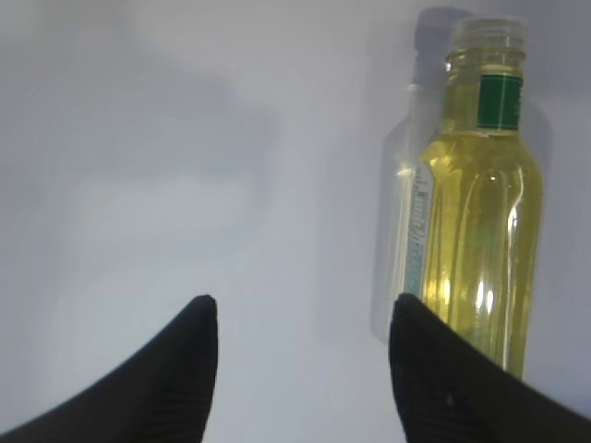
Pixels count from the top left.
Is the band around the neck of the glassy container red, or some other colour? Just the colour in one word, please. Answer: Green
Say which is more distant from the camera: the bottle at (480, 212) or the point at (18, 169). Answer: The point at (18, 169)
The point at (248, 65) — depth? Answer: Roughly 287 mm
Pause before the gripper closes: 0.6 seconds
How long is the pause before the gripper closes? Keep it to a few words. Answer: 0.6 seconds
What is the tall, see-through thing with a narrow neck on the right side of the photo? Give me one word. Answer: Bottle
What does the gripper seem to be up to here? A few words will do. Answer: Possibly reaching to pick something up
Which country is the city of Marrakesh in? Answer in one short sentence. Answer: Marrakesh is in Morocco.
